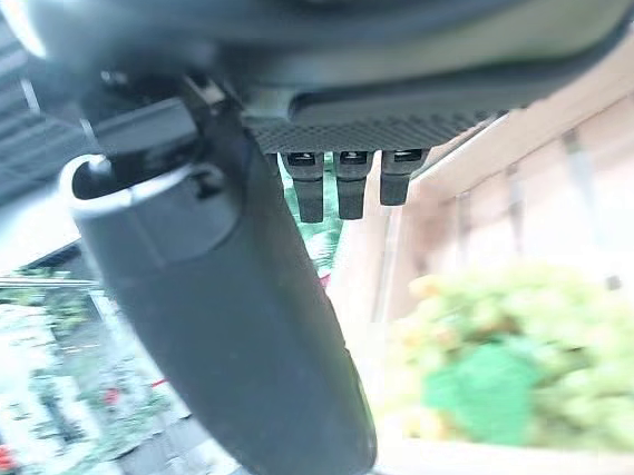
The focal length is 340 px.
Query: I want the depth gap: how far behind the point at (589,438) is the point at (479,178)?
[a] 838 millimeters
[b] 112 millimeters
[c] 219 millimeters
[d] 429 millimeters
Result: c
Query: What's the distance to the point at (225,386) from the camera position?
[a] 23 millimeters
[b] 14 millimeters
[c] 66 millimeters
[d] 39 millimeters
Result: c
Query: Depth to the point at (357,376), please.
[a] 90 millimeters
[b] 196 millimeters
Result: a
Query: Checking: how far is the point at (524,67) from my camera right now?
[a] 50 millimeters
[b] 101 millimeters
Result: a
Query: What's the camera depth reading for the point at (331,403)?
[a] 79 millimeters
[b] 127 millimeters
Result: a
